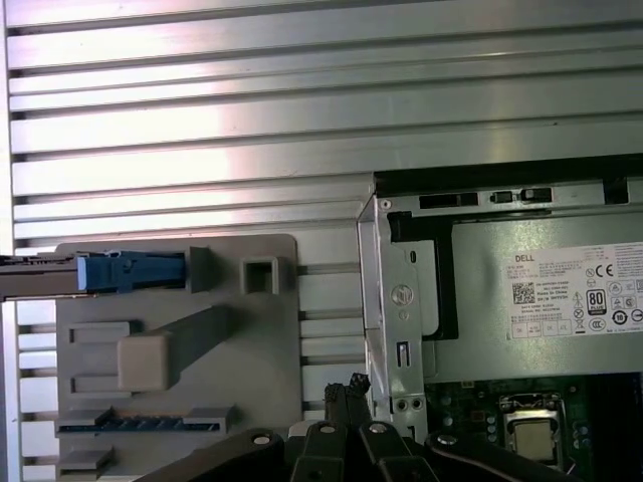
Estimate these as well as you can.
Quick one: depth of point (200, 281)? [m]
about 0.329 m
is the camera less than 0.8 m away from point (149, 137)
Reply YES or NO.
YES
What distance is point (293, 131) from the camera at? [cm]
about 35.5 cm
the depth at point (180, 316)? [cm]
about 34.7 cm
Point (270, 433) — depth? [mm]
about 107 mm
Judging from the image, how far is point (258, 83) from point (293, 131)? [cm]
about 5.4 cm
